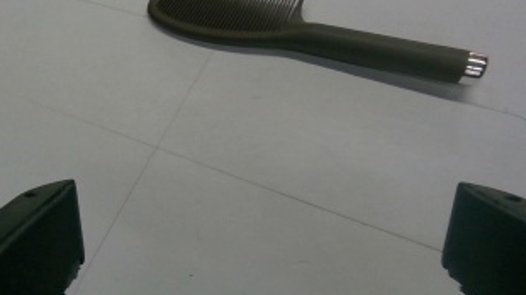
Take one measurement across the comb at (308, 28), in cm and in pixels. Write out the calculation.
Actual span ≈ 21.8 cm
Edge pixels: (148, 1), (488, 59)
Span in the image = √((488 - 148)² + (59 - 1)²) = 345 px
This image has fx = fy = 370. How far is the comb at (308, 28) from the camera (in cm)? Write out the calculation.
Distance from the camera = focal length · actual span / span in the image = 370 · 21.8 / 345 = 23.4 cm
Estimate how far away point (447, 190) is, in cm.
19.2
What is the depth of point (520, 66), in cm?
21.9
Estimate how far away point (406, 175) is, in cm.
19.7
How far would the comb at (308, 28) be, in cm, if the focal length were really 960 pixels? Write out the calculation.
Distance from the camera = focal length · actual span / span in the image = 960 · 21.8 / 345 = 60.7 cm
